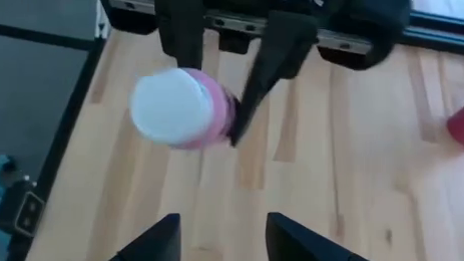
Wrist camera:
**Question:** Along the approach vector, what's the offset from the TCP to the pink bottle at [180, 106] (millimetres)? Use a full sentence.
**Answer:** Projected onto the approach axis, the distance from the fingertips to the pink bottle at [180, 106] comes to 20 millimetres.

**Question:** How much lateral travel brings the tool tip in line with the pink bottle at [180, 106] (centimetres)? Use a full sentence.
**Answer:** The off-center distance of the pink bottle at [180, 106] from the gripper centerline is 1.7 centimetres left.

